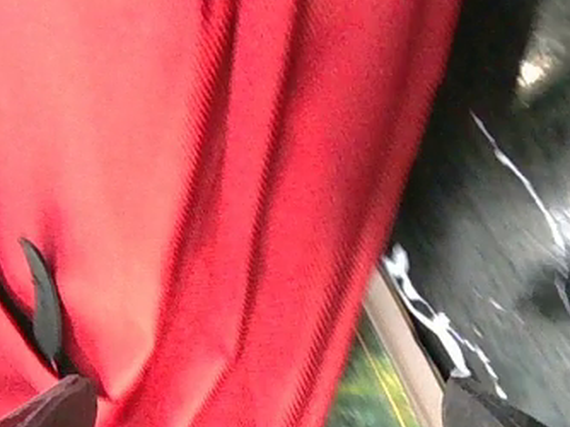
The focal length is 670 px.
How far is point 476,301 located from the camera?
0.168 metres

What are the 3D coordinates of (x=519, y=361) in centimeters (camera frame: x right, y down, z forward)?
(5.9, 3.7, 16.8)

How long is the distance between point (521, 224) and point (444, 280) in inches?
1.10

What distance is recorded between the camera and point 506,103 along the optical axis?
0.142 metres

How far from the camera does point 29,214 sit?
21.0cm

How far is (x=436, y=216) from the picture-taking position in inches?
6.51

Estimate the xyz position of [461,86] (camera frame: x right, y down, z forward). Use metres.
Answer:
(0.038, -0.027, 0.146)

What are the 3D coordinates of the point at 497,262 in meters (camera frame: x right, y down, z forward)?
(0.051, 0.012, 0.160)

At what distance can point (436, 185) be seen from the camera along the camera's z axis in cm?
16.1

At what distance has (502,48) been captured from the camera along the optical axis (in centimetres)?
13.7

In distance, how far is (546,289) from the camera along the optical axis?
154 mm

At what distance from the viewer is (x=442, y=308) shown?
176mm

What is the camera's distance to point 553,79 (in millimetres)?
133
